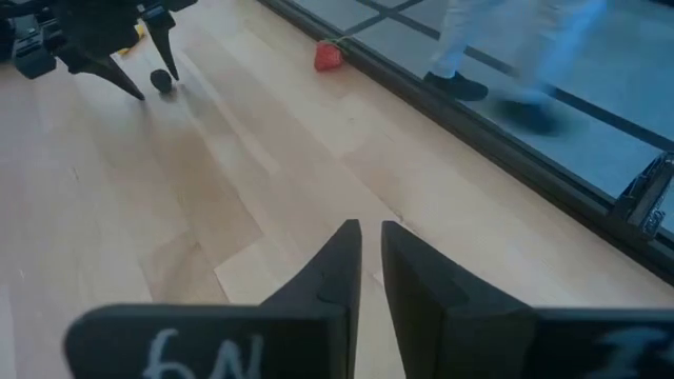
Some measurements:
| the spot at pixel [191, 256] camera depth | 27.0 centimeters |
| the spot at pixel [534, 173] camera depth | 27.4 centimeters |
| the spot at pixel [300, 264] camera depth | 25.7 centimeters |
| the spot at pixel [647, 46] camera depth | 170.6 centimeters |
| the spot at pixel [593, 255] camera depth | 23.7 centimeters |
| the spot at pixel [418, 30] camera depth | 200.5 centimeters |
